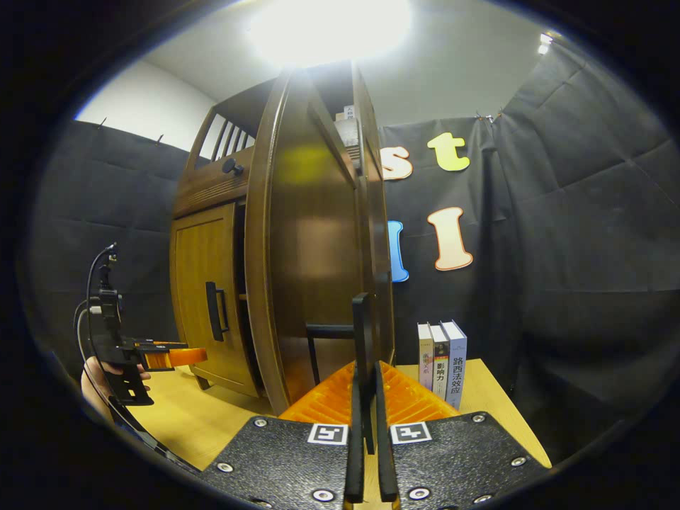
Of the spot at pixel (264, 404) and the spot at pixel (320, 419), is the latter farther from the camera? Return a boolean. False
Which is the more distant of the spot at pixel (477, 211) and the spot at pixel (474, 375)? The spot at pixel (477, 211)
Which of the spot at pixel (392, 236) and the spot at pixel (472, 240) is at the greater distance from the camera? The spot at pixel (392, 236)
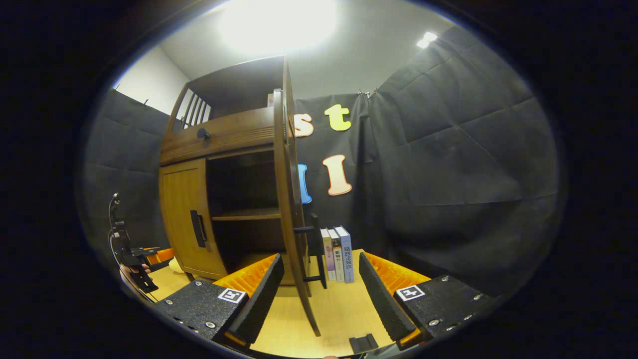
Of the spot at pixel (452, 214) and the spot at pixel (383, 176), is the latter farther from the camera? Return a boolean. True
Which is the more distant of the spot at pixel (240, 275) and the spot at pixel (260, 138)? The spot at pixel (260, 138)
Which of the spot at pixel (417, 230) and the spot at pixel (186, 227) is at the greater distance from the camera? The spot at pixel (417, 230)
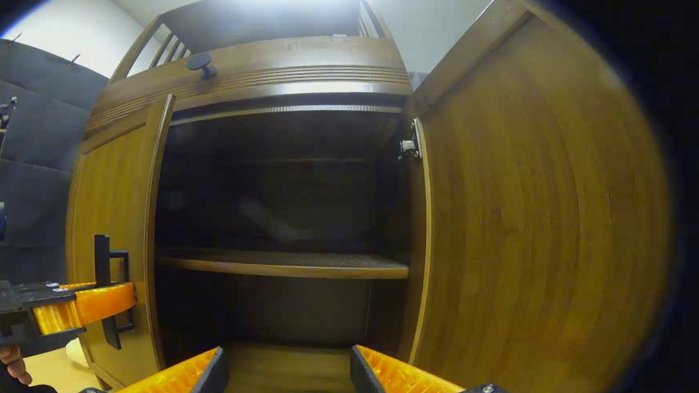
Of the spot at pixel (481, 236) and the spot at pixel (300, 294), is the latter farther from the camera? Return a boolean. True
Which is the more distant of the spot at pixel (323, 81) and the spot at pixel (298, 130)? The spot at pixel (298, 130)
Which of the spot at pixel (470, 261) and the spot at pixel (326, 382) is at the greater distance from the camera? The spot at pixel (326, 382)
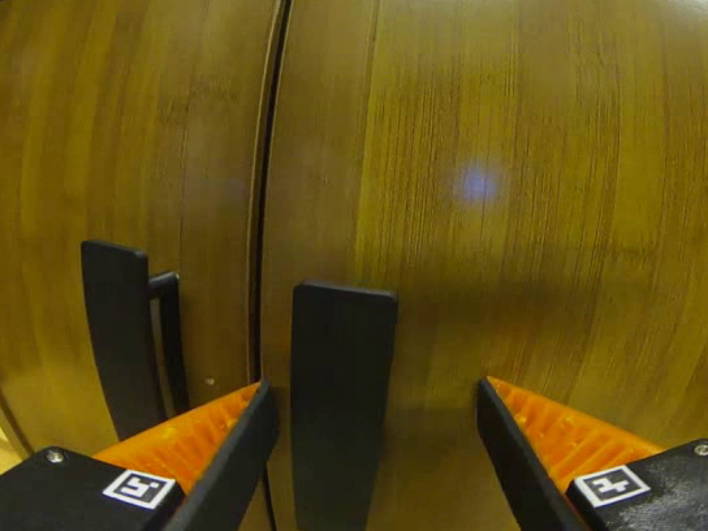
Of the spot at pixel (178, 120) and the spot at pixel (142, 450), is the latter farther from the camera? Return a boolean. False
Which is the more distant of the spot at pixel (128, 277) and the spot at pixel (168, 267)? The spot at pixel (168, 267)
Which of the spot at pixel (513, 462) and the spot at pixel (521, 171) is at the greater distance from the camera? The spot at pixel (521, 171)
